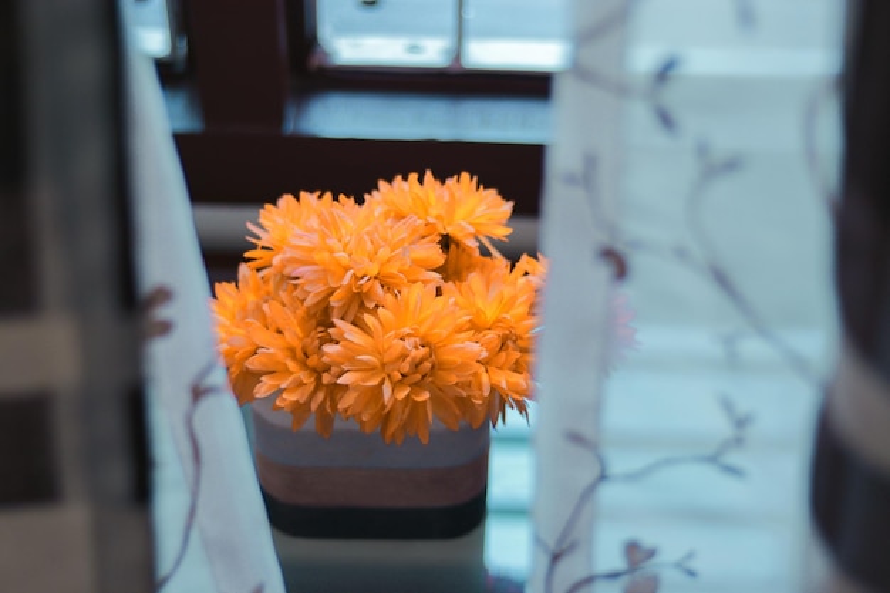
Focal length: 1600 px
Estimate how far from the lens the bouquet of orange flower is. Looks like 788 mm.
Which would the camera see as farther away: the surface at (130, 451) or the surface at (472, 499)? I think the surface at (472, 499).
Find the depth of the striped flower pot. 867 mm or so.
